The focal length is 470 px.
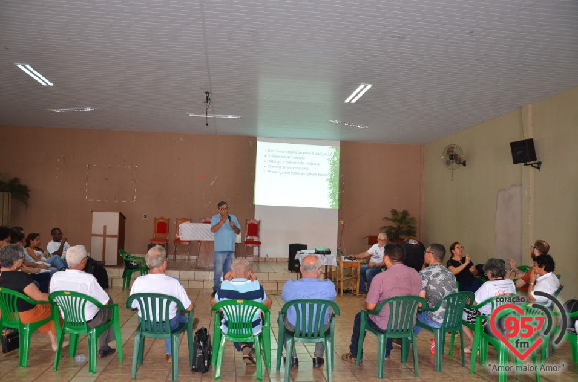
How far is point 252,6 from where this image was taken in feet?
14.7

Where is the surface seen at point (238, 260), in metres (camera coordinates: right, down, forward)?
(-0.42, 0.57, 3.86)

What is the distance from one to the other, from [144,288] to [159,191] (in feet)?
24.7

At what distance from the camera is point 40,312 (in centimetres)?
393

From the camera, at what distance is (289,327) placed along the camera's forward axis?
3.79 metres

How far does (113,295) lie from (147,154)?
14.0 ft

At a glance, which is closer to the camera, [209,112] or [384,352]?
[384,352]

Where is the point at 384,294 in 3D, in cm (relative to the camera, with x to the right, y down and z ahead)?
(82, 89, 399)

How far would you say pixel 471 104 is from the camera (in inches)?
305

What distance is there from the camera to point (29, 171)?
1063cm

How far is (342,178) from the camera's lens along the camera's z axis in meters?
11.5

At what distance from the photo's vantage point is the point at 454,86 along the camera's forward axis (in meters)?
6.76

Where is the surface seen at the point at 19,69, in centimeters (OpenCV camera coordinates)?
(-382, -172, 659)

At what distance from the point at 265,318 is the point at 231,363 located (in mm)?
757

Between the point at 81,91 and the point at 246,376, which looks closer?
the point at 246,376

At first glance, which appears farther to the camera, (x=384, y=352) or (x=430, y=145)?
(x=430, y=145)

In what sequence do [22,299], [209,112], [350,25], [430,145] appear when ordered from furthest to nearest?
[430,145] → [209,112] → [350,25] → [22,299]

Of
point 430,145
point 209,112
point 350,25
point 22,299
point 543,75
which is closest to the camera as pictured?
point 22,299

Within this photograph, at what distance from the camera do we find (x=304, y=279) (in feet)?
12.7

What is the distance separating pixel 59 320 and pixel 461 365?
11.9ft

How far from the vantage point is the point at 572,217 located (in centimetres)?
663

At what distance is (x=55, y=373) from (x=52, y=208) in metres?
7.88

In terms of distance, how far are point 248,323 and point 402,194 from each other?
8655 millimetres
